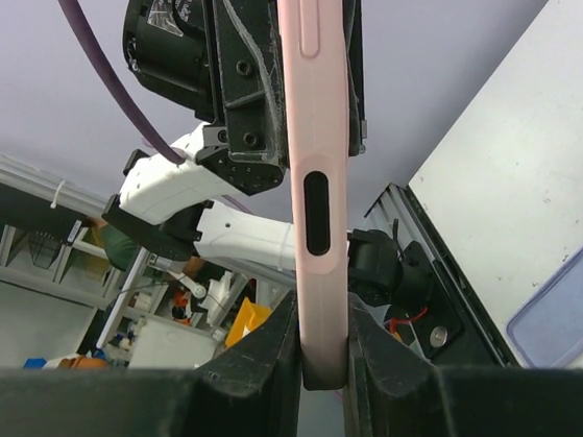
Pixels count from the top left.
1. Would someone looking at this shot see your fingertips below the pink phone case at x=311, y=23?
Yes.
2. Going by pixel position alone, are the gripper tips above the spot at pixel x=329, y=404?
Yes.
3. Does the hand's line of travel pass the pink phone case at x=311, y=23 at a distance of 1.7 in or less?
No.
